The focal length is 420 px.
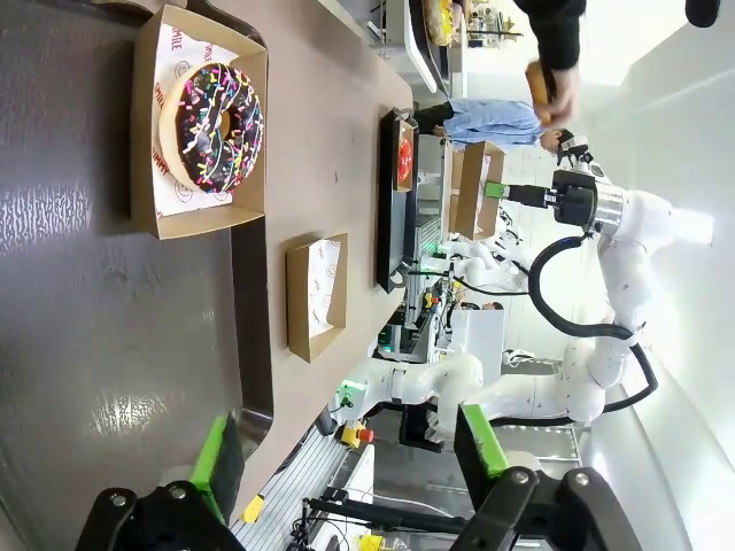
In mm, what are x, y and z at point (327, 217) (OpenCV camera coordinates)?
(-54, -88, 569)

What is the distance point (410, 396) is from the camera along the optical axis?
1.090m

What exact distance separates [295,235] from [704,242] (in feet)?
9.335

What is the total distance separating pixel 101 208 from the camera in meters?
0.211

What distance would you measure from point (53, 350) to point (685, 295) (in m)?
3.232

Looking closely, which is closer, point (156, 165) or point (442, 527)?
point (156, 165)

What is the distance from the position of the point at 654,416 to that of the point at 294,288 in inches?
124.00

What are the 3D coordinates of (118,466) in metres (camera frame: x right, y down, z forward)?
(-0.171, 0.127, 0.230)

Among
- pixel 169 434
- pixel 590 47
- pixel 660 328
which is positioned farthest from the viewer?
pixel 590 47

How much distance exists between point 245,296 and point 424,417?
3.266 m

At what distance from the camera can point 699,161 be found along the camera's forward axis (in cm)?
213.9

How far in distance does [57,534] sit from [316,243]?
17.44 inches

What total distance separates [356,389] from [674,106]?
10.866ft

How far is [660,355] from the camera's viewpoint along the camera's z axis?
2556mm

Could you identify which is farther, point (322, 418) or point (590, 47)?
point (590, 47)

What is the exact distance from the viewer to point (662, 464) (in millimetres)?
2151

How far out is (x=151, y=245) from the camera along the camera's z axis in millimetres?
257

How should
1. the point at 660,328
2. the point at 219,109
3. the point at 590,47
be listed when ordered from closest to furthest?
1. the point at 219,109
2. the point at 660,328
3. the point at 590,47

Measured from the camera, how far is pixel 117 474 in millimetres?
229

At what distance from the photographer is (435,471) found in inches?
150.51

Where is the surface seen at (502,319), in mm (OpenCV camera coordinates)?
(915, 259, 2697)

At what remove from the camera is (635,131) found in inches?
128.70

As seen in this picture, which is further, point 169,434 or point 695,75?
point 695,75
